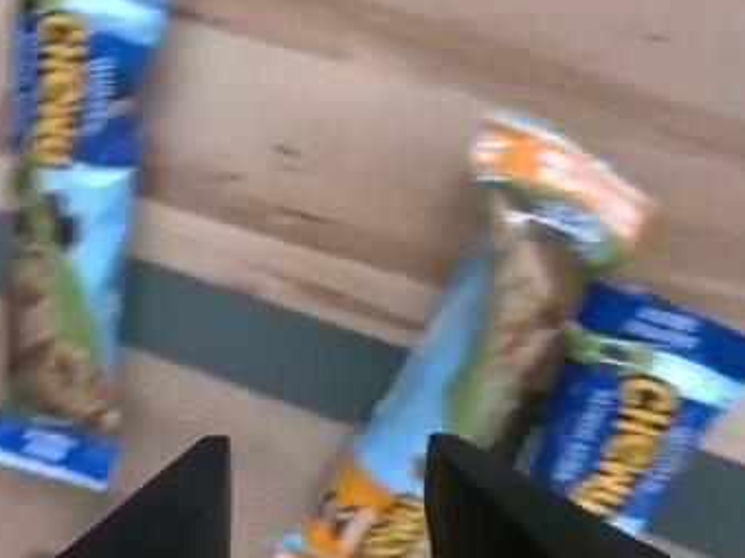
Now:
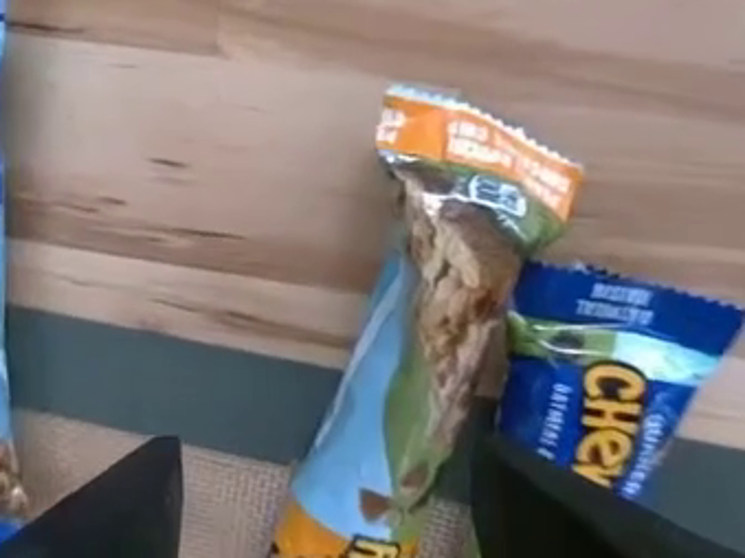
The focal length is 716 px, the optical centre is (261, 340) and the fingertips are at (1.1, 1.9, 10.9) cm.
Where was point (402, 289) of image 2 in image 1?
[477, 291]
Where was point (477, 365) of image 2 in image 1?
[533, 364]
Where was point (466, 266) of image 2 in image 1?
[538, 280]
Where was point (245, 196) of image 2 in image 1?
[347, 188]
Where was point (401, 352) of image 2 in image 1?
[466, 345]
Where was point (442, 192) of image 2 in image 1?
[526, 212]
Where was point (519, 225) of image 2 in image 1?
[590, 250]
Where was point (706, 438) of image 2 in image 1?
[724, 453]
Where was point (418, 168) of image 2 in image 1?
[508, 188]
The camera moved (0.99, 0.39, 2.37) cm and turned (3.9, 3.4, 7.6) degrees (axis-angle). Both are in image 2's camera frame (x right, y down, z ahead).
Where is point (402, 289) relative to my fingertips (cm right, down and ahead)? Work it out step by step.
Match in image 1: (477, 291)
Lens distortion: small
Without the rotation = (477, 291) rotated by (-3.9, -3.4, -7.6) degrees = (426, 315)
Parallax in y = 315 - 289 = 26 px
Pixels from centre = 315 - 340 = -25 px
Depth = (focal length * move down - pixels from centre * move ahead) / parallax = (716 * 0.39 - (-25) * 2.37) / 26 = (279.24 - (-59.25)) / 26 = 338.49 / 26 = 13.0 cm
Right of the camera = (x - centre x) * depth / focal length = (402 - 261) * 13.0 / 716 = 2.6 cm
Down from the camera = (y - centre y) * depth / focal length = (289 - 340) * 13.0 / 716 = -0.9 cm
From the fingertips = (right, down, depth) - fingertips = (2.6, -0.9, 13.0) - (1.1, 1.9, 10.9) = (1.5, -2.8, 2.1) cm
Between the fingers? no
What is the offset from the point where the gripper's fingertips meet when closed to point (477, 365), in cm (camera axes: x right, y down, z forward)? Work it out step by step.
Match in image 1: (533, 364)
Lens distortion: small
Without the rotation = (533, 364) rotated by (-3.9, -3.4, -7.6) degrees = (490, 379)
Parallax in y = 379 - 365 = 14 px
Pixels from centre = 379 - 340 = 39 px
Depth = (focal length * move down - pixels from centre * move ahead) / parallax = (716 * 0.39 - 39 * 2.37) / 14 = (279.24 - 92.43) / 14 = 186.81 / 14 = 13.3 cm
Right of the camera = (x - centre x) * depth / focal length = (477 - 261) * 13.3 / 716 = 4.0 cm
Down from the camera = (y - centre y) * depth / focal length = (365 - 340) * 13.3 / 716 = 0.5 cm
From the fingertips = (right, down, depth) - fingertips = (4.0, 0.5, 13.3) - (1.1, 1.9, 10.9) = (2.9, -1.4, 2.4) cm
Between the fingers? no
